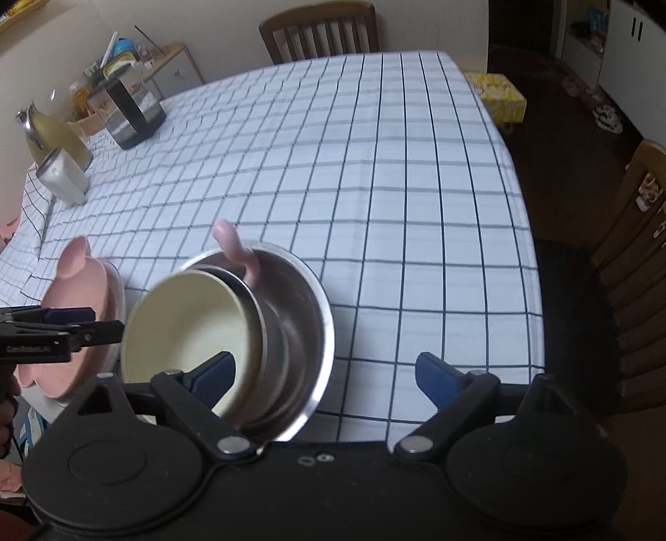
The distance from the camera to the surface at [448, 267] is 10.7 in.
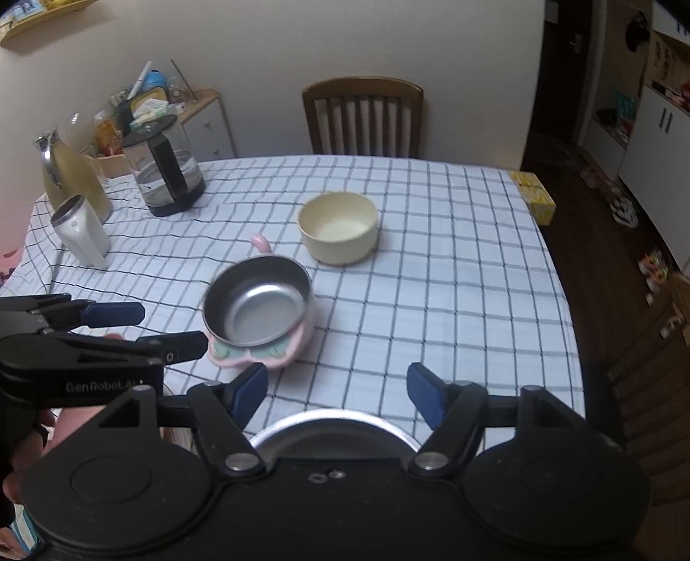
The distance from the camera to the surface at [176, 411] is 3.1 in.
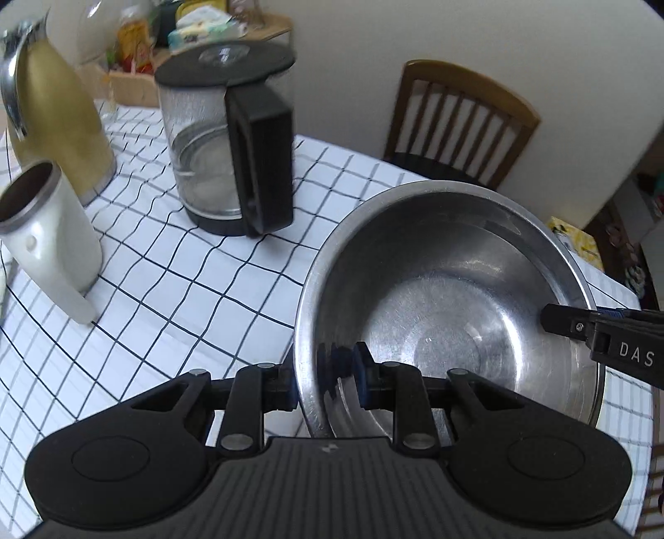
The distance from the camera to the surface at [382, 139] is 41.2 in.
